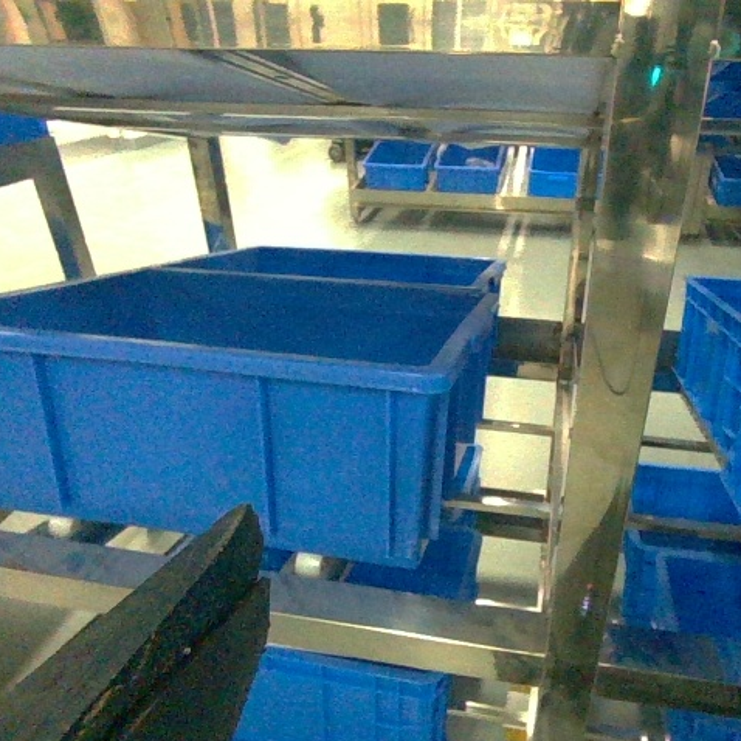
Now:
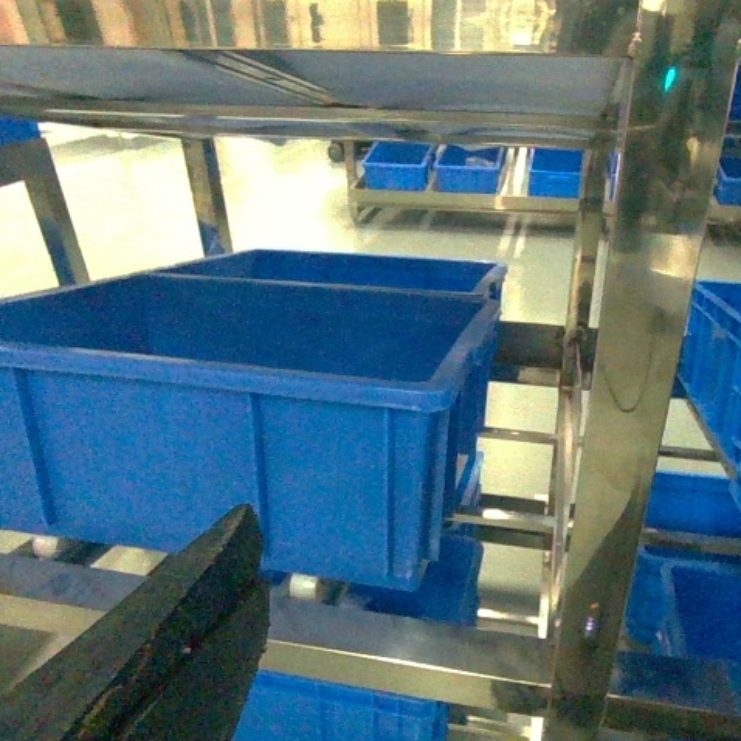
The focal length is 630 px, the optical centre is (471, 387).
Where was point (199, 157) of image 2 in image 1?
[204, 156]
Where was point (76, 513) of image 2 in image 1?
[90, 495]
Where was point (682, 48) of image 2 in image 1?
[666, 49]
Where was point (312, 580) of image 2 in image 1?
[316, 558]
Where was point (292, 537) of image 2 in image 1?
[297, 516]
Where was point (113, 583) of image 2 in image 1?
[127, 561]
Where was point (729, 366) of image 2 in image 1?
[721, 358]
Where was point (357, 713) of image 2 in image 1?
[358, 695]
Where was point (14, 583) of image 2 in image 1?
[31, 561]
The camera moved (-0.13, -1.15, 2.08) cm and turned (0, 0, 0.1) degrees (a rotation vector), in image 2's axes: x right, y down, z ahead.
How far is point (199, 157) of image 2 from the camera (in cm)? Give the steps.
Match in image 1: (204, 156)
Lens distortion: small
With the camera's turn undone = (204, 156) rotated by (0, 0, -0.1) degrees = (204, 156)
Shift in x = 204 − 199 = 5 px, too small to triangulate
Depth ≈ 103.0 cm
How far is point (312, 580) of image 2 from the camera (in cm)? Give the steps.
Match in image 1: (316, 558)
Lens distortion: small
With the camera's turn undone = (316, 558) rotated by (0, 0, -0.1) degrees = (316, 558)
Shift in y = 558 − 580 = -22 px
Pixels from centre = 558 − 387 = 171 px
Depth = (focal length × move down − pixels from centre × move ahead) / shift = (630 × (-1.15) − 171 × 2.08) / (-22) = (-724.5 − 355.68) / (-22) = -1080.18 / (-22) = 49.1 cm
